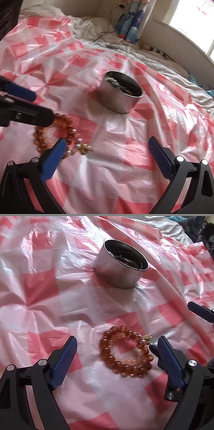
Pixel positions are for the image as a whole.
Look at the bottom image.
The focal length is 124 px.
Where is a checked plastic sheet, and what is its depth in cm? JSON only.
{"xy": [17, 275], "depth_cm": 14.3}
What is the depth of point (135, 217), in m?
0.59
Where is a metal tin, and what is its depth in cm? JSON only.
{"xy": [120, 266], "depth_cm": 19.0}
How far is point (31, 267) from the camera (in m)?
0.16
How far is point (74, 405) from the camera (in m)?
0.08
